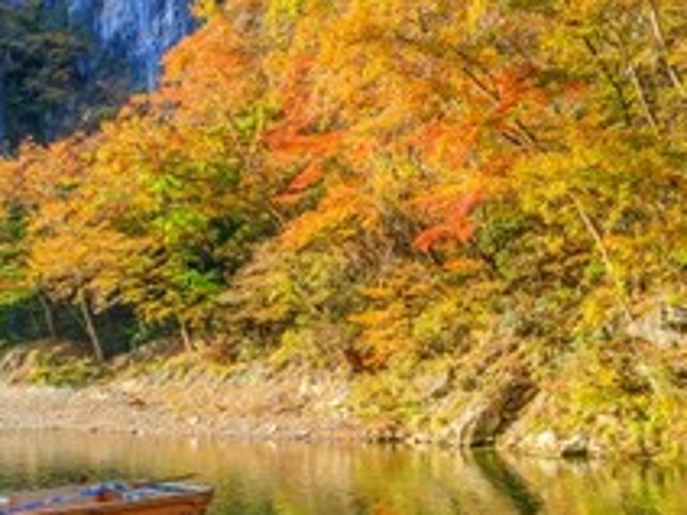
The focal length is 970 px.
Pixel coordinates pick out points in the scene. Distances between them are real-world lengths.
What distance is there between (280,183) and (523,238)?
8760 mm

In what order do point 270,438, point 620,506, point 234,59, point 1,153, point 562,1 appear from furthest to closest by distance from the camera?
point 1,153
point 234,59
point 270,438
point 562,1
point 620,506

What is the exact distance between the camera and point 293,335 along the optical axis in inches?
1108

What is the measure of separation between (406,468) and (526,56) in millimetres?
7807

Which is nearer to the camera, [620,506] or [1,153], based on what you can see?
[620,506]

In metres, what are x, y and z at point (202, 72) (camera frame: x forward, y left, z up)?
(33.07, 4.92, 6.35)

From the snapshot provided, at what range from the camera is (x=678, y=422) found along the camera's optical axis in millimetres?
17523

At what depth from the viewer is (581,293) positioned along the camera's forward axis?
21.6 meters

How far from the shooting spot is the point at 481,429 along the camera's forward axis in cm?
2103

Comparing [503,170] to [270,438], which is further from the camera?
[270,438]

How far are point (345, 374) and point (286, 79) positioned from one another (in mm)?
8720

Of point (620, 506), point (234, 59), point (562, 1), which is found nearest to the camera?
point (620, 506)

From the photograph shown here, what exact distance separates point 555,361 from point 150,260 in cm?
1487

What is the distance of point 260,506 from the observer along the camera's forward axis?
13893 mm

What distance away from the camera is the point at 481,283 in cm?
2377

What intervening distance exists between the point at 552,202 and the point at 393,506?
30.1 feet

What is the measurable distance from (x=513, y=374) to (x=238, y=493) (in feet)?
26.5

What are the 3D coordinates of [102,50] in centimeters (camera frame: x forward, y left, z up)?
(5099, 1306, 1127)

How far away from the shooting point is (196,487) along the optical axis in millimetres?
12481

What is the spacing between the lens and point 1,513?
35.1 feet

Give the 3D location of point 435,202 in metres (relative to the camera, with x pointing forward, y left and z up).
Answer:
(21.99, -1.81, 1.18)

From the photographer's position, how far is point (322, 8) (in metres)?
27.8

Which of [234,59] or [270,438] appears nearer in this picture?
[270,438]
